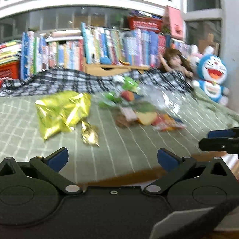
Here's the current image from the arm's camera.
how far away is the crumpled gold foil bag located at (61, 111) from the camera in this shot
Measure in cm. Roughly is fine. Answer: about 27 cm
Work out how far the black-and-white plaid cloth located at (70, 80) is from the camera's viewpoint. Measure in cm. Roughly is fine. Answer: about 68 cm
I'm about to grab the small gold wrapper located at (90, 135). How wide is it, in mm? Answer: about 33 mm
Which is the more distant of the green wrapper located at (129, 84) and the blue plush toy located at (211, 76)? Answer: the blue plush toy
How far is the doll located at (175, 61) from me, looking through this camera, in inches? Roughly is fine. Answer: about 26 in
